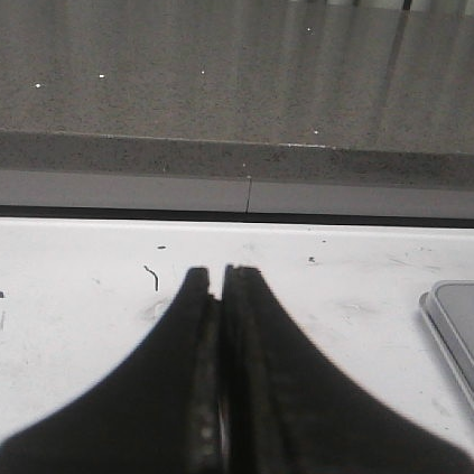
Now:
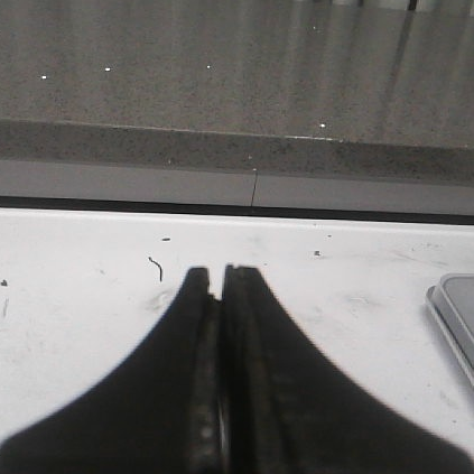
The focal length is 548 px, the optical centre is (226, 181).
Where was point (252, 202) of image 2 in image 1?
[247, 208]
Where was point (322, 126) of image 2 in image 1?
[315, 132]
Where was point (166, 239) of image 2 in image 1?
[161, 247]
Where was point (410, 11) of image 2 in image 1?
[405, 11]
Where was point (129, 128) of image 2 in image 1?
[123, 137]
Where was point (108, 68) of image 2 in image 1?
[102, 75]
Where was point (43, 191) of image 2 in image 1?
[38, 200]
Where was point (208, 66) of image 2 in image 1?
[203, 71]
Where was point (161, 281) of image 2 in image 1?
[157, 291]
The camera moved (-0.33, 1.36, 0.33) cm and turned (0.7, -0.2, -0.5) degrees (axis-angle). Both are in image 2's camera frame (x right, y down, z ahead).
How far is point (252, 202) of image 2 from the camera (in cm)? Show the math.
In image 1: (247, 208)
Lens distortion: small
Without the rotation = (247, 208) rotated by (-0.7, 0.2, 0.5) degrees = (249, 215)
Shift in y = 215 - 202 = 13 px
Pixels from centre = 215 - 181 = 34 px
Depth = (focal length · move down - pixels from centre · move ahead) / shift = (548 · 1.36 - 34 · 0.33) / 13 = (745.28 - 11.22) / 13 = 734.06 / 13 = 56.5 cm
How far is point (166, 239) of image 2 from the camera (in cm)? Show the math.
In image 1: (161, 247)
Lens distortion: small
Without the rotation = (161, 247) rotated by (-0.7, 0.2, 0.5) degrees = (162, 253)
Shift in y = 253 - 239 = 14 px
Pixels from centre = 253 - 181 = 72 px
Depth = (focal length · move down - pixels from centre · move ahead) / shift = (548 · 1.36 - 72 · 0.33) / 14 = (745.28 - 23.76) / 14 = 721.52 / 14 = 51.5 cm
